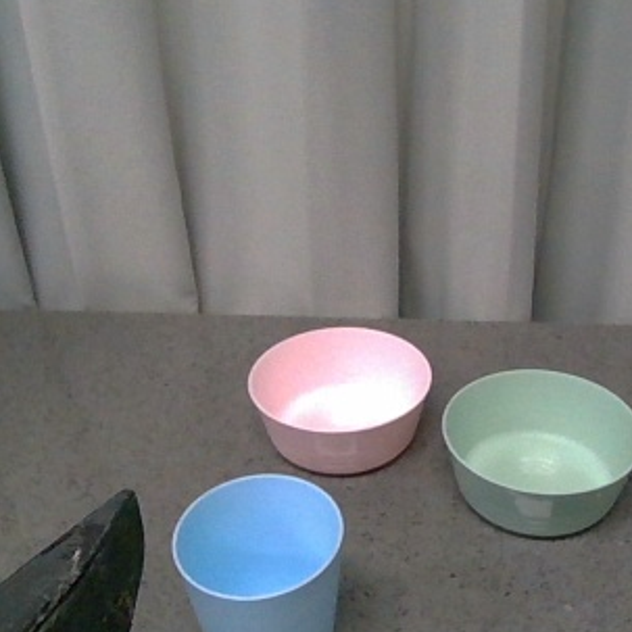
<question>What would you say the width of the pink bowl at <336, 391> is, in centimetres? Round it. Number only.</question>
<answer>11</answer>
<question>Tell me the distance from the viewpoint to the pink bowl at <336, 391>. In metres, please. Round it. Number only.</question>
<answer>0.60</answer>
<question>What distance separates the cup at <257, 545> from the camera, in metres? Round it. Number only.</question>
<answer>0.41</answer>
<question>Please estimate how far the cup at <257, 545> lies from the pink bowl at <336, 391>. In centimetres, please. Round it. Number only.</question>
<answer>20</answer>
